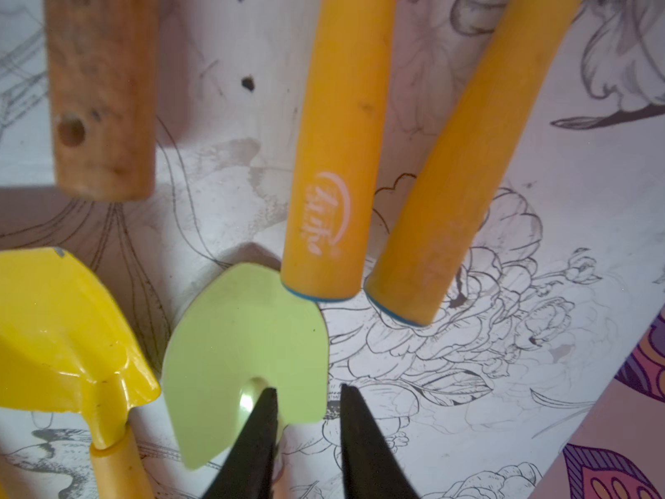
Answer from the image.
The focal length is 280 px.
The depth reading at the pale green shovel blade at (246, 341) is twelve centimetres.
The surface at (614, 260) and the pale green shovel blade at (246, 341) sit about eighteen centimetres from each other.
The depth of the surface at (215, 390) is thirteen centimetres.
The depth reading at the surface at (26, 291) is eight centimetres.
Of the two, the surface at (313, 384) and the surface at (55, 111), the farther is the surface at (313, 384).
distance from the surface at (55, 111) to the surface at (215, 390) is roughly eleven centimetres
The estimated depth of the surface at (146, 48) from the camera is six centimetres.
